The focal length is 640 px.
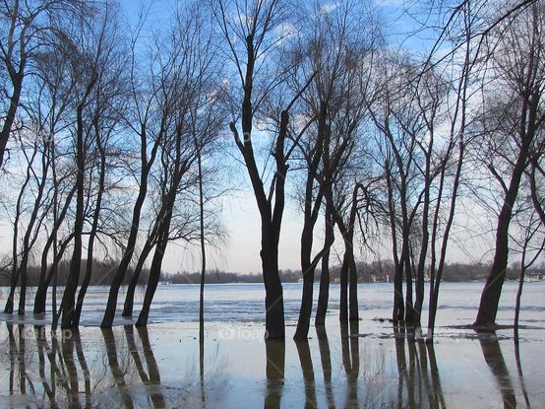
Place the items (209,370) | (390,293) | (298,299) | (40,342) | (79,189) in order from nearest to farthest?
(209,370) < (40,342) < (79,189) < (298,299) < (390,293)

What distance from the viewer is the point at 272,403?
352 inches

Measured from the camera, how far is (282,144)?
17851 mm

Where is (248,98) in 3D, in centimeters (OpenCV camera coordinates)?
(-69, -295, 1767)

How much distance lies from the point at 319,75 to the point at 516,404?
11.6 meters

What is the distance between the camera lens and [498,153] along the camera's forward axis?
1981cm

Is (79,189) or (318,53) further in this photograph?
(79,189)

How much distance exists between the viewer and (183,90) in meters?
23.2

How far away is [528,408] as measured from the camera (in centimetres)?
886

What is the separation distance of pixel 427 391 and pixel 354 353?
5559mm

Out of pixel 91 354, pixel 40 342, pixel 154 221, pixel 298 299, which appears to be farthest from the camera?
pixel 298 299

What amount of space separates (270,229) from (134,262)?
17085 millimetres

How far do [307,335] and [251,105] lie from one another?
6958 mm

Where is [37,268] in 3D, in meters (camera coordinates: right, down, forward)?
(-16.63, 4.52, 44.20)

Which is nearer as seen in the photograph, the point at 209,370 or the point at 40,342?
the point at 209,370

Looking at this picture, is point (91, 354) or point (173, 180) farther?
point (173, 180)

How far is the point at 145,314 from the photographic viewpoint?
2507cm

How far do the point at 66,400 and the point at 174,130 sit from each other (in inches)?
664

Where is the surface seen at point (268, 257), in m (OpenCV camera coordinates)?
(-0.15, 1.49, 18.11)

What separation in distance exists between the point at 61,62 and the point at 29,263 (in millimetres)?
18171

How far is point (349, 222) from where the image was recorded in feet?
85.5

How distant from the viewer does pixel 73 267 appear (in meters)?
23.6

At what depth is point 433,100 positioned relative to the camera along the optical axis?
19.1m
